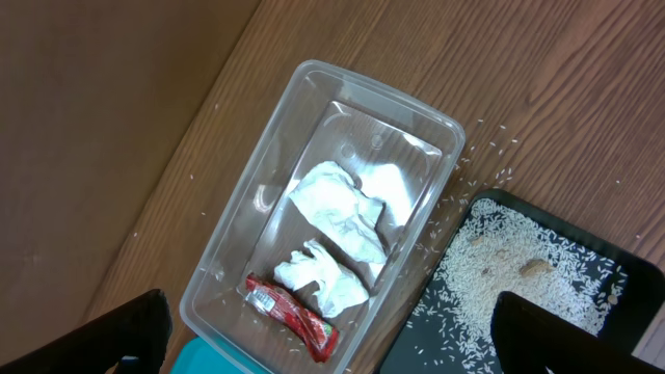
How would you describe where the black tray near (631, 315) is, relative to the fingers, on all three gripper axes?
29.6cm right, 18.2cm down and 17.7cm forward to reach the black tray near (631, 315).

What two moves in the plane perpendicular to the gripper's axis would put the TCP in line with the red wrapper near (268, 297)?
The alignment correction needed for the red wrapper near (268, 297) in the end effector's frame is 7.6cm left and 22.6cm down.

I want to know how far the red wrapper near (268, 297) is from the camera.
It's about 41.4cm away.

